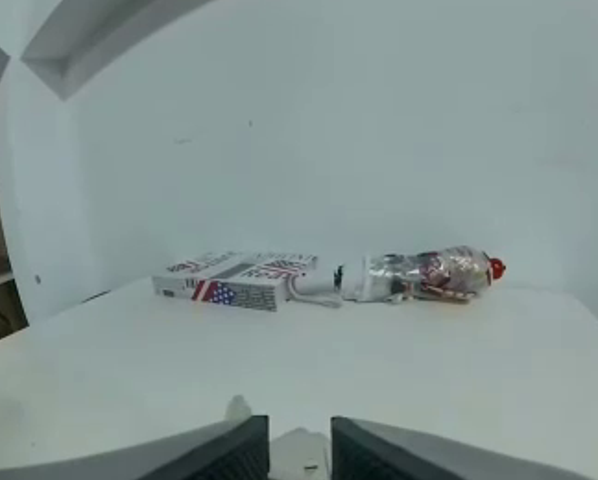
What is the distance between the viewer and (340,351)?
25.7 centimetres

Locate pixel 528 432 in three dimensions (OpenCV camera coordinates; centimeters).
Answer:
(15.8, 12.3, 12.7)

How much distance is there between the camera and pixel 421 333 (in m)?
0.277

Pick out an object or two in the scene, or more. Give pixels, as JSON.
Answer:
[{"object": "packet", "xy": [292, 468]}]

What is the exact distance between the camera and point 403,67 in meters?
0.385

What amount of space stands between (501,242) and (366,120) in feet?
0.913

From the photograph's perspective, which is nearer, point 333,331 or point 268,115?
point 333,331

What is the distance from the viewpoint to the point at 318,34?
42.4 centimetres

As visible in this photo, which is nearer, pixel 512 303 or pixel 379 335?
pixel 379 335

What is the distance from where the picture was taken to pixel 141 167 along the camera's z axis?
0.647 metres

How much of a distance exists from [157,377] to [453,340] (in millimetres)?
299

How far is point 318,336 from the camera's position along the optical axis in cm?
28.8

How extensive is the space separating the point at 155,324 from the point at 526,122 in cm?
59.4

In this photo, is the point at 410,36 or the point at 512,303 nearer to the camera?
the point at 512,303

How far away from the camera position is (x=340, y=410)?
0.583 ft

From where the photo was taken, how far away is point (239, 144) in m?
0.525

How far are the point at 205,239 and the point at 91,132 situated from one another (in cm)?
54.2

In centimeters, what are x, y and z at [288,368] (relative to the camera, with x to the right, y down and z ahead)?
(-0.9, 11.7, 23.6)
